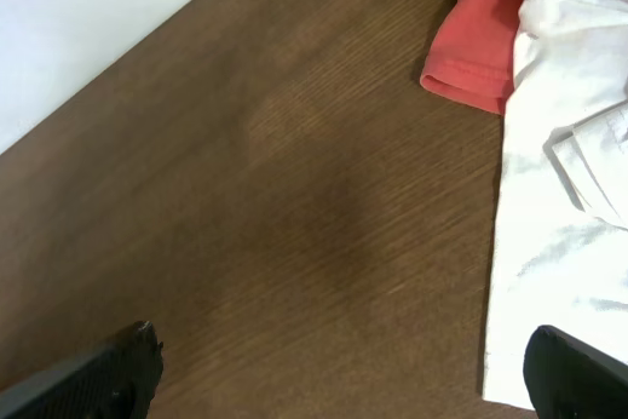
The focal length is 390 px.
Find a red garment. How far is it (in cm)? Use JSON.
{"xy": [468, 67], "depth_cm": 20.3}
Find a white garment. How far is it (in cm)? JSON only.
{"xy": [614, 269], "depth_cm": 17.0}
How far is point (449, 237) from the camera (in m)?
0.199
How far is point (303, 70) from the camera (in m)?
0.249
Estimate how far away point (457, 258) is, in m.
0.196
